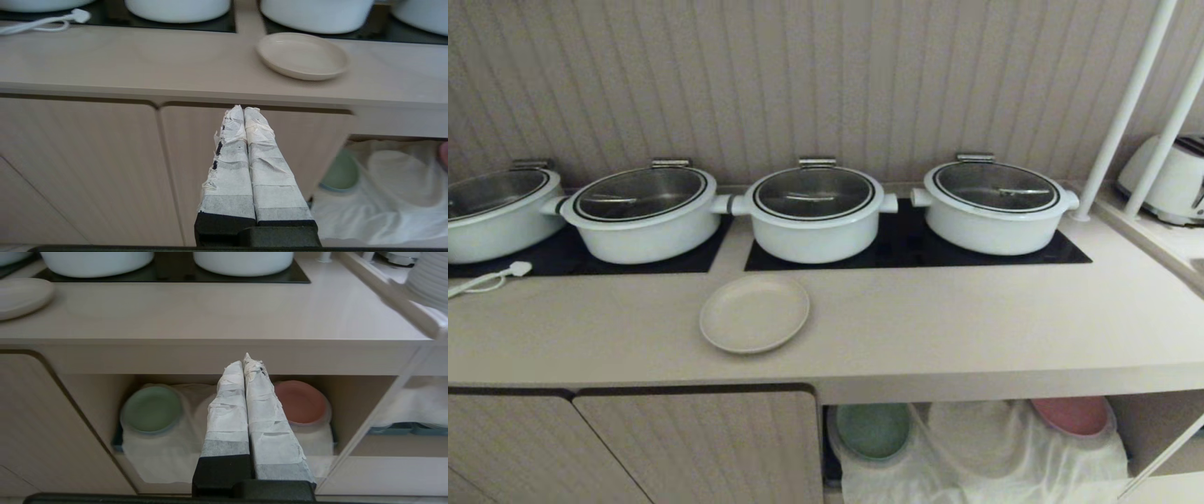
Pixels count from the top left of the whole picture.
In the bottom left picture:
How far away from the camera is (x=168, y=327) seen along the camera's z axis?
0.455 meters

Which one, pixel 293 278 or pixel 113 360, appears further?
pixel 293 278

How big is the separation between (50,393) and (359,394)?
2.678 feet

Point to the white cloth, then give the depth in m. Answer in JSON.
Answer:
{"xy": [157, 454], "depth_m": 0.765}

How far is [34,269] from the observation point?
675mm

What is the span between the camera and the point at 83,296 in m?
0.550

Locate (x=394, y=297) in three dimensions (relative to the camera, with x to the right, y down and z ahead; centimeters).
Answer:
(39.5, -19.1, 52.5)

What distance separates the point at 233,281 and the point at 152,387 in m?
0.495

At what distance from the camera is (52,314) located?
0.487 meters

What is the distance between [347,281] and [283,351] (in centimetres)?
36.4

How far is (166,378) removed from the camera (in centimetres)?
93.7

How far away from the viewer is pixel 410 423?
81.1 centimetres

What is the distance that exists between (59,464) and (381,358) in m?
1.023

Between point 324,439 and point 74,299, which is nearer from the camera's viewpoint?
point 74,299

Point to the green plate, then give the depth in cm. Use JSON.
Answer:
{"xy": [152, 408], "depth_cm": 82.5}

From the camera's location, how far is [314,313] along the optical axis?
1.630ft

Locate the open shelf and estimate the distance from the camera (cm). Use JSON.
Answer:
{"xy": [353, 405], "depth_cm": 69.6}

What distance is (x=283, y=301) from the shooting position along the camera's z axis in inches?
21.18

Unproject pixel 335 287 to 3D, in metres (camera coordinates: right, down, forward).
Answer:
(0.290, -0.239, 0.594)

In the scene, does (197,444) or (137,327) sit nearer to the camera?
(137,327)
